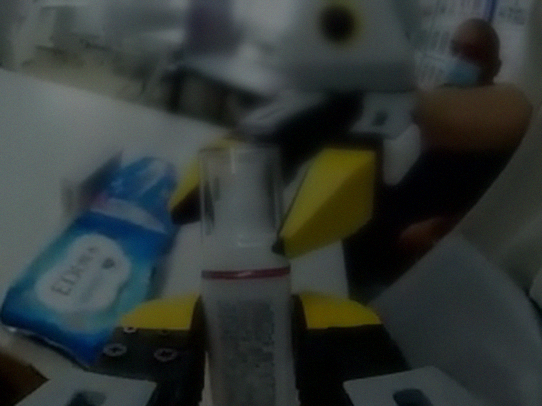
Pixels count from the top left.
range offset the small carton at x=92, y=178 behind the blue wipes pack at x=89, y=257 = 0.08 m
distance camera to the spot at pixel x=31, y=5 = 2.51 m
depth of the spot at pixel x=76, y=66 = 3.41 m
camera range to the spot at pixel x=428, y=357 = 0.29 m
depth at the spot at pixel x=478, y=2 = 2.03 m
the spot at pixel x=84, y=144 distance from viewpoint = 0.54 m
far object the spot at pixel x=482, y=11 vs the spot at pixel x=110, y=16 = The spot at pixel x=110, y=16
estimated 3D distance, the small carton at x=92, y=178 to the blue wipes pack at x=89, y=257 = 0.13 m
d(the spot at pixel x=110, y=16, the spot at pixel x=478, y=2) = 4.35 m
